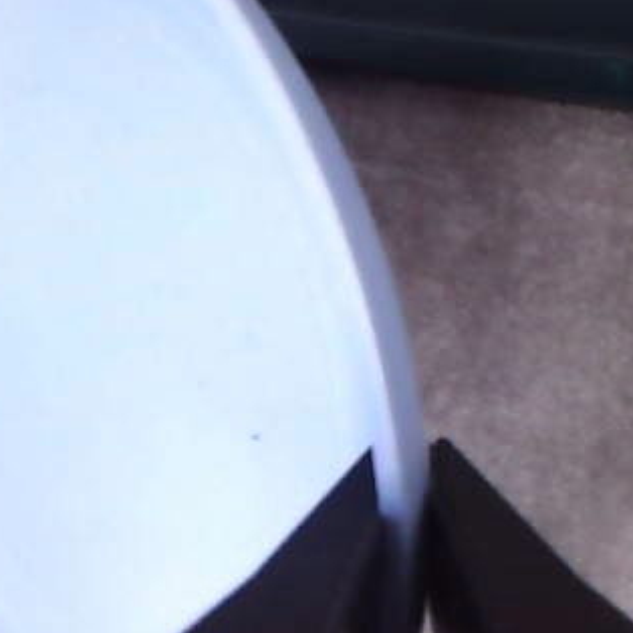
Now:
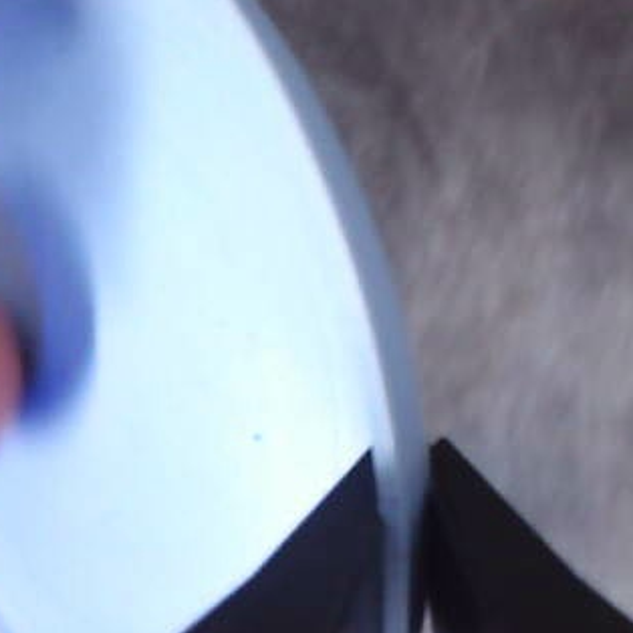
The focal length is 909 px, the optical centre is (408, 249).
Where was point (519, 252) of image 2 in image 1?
hidden
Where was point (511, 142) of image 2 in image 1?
hidden
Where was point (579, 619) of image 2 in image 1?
on the gripper
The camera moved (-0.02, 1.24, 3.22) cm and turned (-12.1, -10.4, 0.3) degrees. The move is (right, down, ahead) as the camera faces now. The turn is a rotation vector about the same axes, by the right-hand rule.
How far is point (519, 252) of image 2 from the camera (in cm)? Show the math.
In image 1: hidden, so can't triangulate
Estimated depth ≈ 19.9 cm
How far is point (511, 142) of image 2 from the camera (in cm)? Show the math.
In image 1: hidden, so can't triangulate
Estimated depth ≈ 19.8 cm
